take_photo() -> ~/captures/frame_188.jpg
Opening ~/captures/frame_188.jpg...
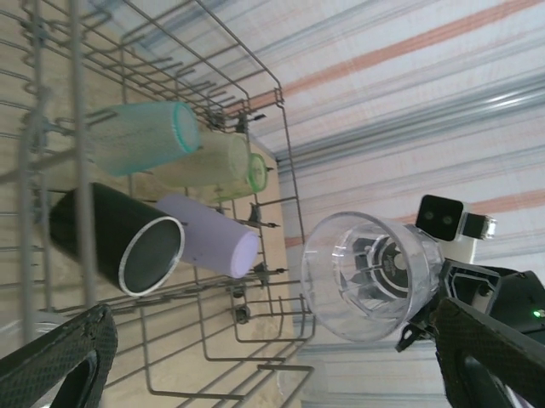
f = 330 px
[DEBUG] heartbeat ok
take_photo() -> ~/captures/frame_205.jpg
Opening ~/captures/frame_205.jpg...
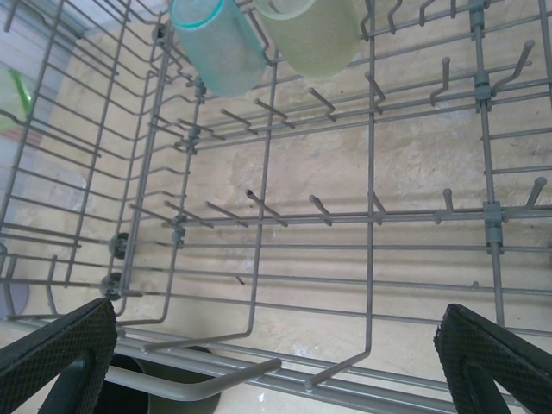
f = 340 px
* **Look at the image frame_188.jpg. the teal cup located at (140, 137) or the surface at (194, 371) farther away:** The surface at (194, 371).
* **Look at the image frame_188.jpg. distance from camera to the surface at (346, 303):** 0.242 m.
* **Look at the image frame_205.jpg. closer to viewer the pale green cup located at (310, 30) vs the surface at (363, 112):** The pale green cup located at (310, 30).
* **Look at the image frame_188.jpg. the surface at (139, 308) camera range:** 0.426 m.
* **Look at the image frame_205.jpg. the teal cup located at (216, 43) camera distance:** 0.310 m.
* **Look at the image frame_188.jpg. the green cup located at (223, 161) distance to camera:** 0.410 m.
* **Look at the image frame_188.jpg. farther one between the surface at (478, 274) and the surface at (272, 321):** The surface at (272, 321).
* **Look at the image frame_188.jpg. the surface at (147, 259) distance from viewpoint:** 0.313 m.
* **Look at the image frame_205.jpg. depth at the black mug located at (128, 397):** 0.327 m.
